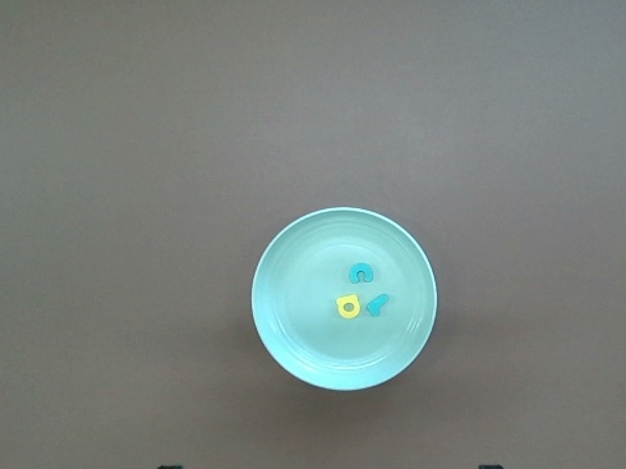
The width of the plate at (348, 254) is 19.7 cm.
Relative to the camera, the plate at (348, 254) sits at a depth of 54.4 cm.
